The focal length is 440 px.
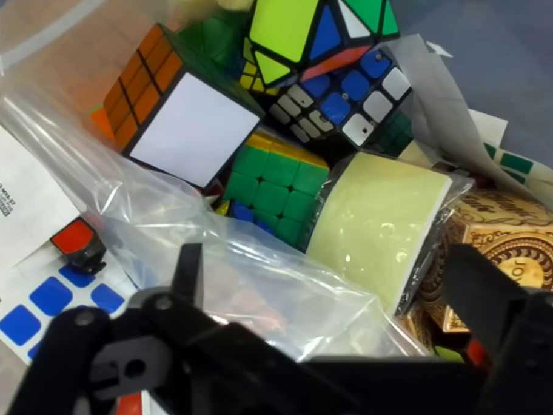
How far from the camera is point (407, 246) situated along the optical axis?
0.224 meters

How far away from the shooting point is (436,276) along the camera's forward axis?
229mm

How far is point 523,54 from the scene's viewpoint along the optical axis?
23.0 centimetres

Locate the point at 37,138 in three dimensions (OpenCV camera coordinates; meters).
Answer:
(-0.108, -0.031, 0.194)

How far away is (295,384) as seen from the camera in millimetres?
79

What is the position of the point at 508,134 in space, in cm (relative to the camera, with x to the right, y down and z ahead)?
(13.0, -4.1, 26.1)

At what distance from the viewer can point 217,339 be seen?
93 mm

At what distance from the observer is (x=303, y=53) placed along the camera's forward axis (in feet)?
0.717

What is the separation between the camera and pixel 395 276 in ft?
0.742

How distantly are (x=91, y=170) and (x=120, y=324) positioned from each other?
101 millimetres

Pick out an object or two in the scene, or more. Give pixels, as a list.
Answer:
- clear plastic bag (273,276)

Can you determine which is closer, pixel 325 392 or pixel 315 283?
pixel 325 392

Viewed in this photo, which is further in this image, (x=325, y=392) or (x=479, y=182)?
(x=479, y=182)

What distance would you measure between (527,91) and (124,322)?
0.752 feet

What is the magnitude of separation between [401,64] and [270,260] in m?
0.150

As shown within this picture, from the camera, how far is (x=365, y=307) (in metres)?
0.225

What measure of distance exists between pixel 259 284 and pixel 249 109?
0.088 meters

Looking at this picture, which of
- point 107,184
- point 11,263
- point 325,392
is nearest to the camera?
point 325,392
